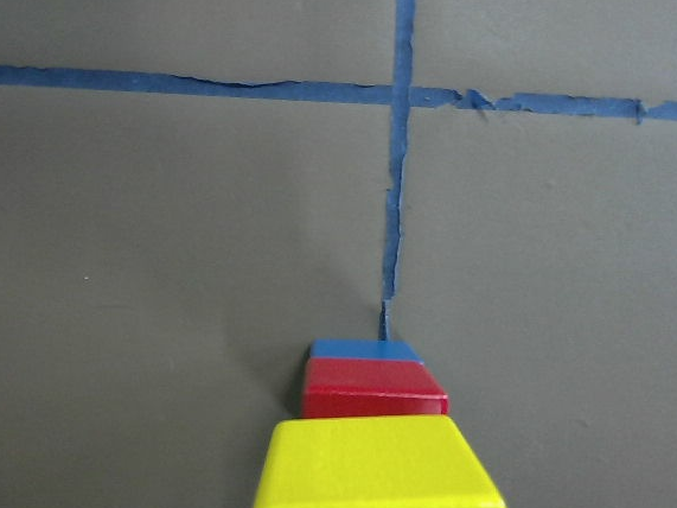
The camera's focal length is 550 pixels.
what is distance of the spot at x=576, y=430 to the camera
Measure in centimeters. No need to be exact.
29 centimetres

Report the depth value at the spot at x=531, y=458. Measure in centimeters. No need to be exact.
29 centimetres

Camera-to-spot at x=263, y=165 range? Measure in centimeters. No need to be exact.
28 centimetres

